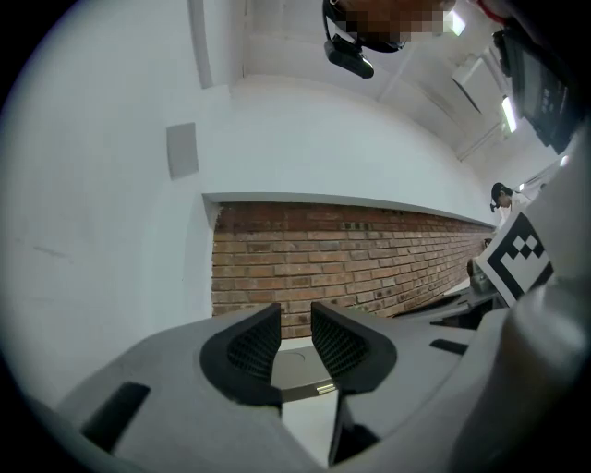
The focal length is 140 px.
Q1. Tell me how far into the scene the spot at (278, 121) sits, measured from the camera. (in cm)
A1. 73.2

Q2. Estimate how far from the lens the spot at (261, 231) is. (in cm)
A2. 69.3

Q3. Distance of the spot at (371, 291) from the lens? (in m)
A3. 0.695

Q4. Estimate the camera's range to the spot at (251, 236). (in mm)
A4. 677

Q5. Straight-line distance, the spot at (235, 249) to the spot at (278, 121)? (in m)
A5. 0.818

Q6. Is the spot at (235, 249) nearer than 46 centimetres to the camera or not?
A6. No.

